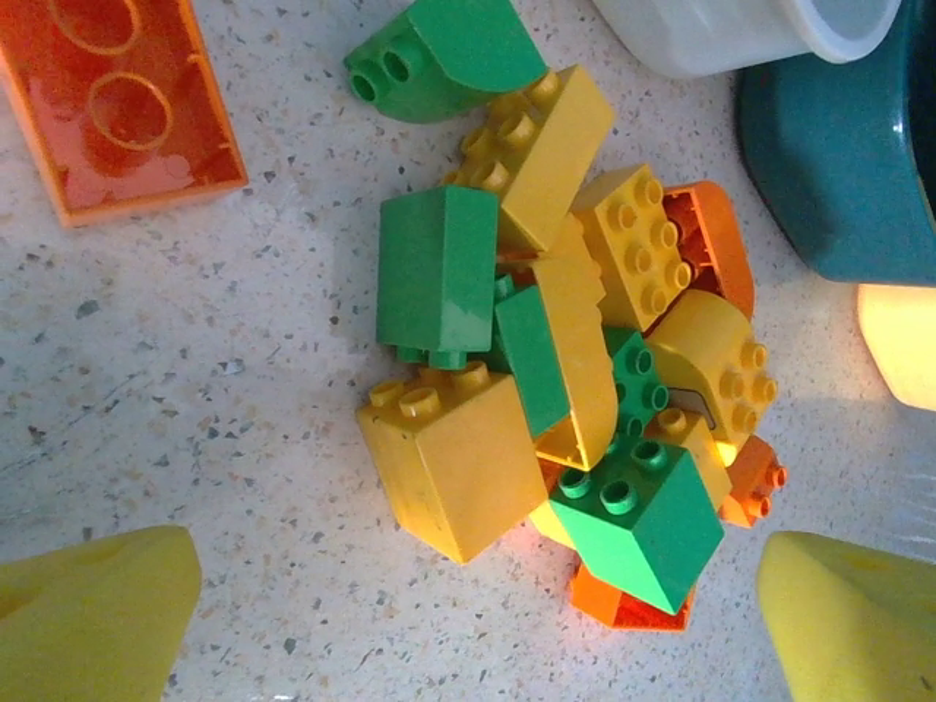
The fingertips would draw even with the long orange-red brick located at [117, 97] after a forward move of 4 cm.
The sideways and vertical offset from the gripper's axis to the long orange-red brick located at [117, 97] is 6 cm left and 7 cm up.
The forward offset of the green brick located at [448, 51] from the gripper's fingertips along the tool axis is 7 cm.
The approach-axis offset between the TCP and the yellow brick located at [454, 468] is 4 cm.
